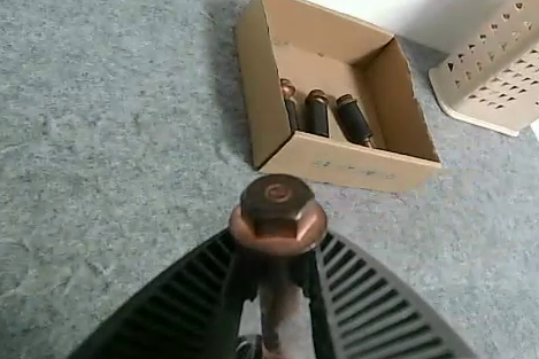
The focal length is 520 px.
If the beige utensil holder located at column 528, row 61 and the copper-coloured hex-head bolt located at column 277, row 219 were each laid flat in a case, which would need the longer case, the copper-coloured hex-head bolt located at column 277, row 219 or the beige utensil holder located at column 528, row 61? -> the beige utensil holder
Shooting from very close at one fixed distance, which of the cardboard box located at column 292, row 38 or the copper-coloured hex-head bolt located at column 277, row 219 would need more photos stitched together to cover all of it? -> the cardboard box
